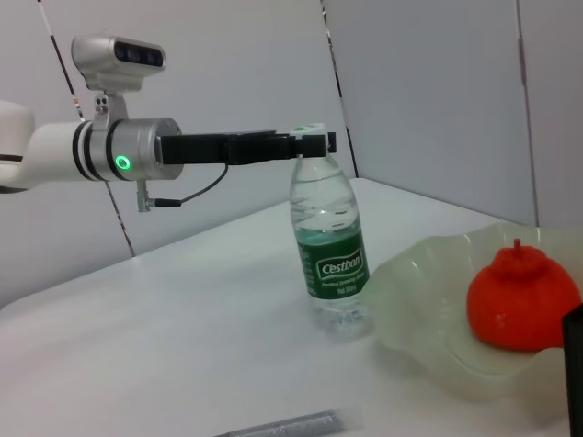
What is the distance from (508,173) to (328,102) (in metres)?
0.377

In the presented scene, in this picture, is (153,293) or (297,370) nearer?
(297,370)

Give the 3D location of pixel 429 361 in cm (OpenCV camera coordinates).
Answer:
(9.9, 10.3, 40.0)

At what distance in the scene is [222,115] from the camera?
876 millimetres

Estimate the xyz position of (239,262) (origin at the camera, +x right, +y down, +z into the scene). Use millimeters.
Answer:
(-70, 59, 749)

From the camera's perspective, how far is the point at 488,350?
1.471 ft

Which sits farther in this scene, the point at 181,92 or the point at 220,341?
the point at 181,92

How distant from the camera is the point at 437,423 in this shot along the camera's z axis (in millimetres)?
392

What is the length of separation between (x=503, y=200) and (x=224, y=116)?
1.438 feet

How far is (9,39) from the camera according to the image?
2.410 ft

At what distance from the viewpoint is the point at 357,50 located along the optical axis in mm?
850

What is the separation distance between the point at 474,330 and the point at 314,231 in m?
0.156

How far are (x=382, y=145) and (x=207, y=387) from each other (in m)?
0.517

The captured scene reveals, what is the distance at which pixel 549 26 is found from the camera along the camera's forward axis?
524 millimetres

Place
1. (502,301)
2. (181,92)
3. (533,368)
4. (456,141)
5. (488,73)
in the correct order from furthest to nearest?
(181,92) → (456,141) → (488,73) → (502,301) → (533,368)

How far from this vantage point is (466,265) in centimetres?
53.1

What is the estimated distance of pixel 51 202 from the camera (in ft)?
2.661

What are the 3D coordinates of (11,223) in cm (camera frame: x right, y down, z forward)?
(-39.1, 0.7, 79.1)

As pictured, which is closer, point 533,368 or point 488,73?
point 533,368

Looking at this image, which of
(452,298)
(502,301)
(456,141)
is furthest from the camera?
(456,141)

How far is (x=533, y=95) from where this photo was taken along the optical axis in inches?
22.45

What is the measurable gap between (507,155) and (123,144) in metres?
0.420

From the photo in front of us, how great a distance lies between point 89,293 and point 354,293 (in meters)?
0.431
